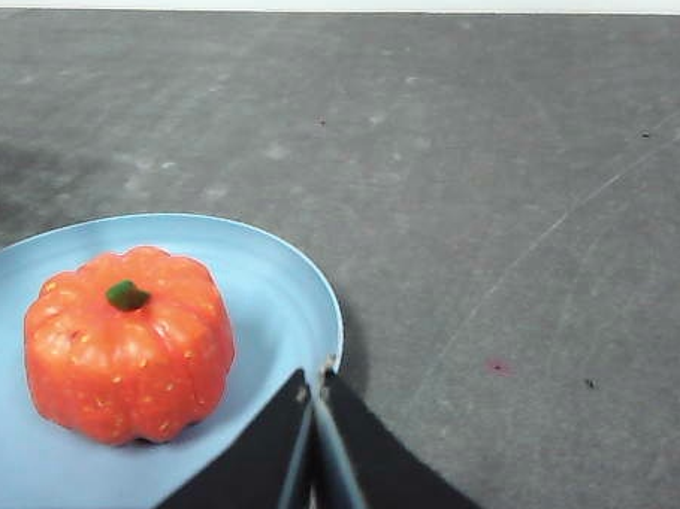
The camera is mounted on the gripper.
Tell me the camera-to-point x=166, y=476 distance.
25.2 cm
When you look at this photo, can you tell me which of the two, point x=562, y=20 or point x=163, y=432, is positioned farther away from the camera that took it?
point x=562, y=20
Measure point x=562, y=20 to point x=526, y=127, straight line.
26.2 cm
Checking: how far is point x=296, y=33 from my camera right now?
68.3 cm
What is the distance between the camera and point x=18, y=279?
33.4 cm
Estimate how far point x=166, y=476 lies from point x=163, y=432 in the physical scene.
1.8 cm
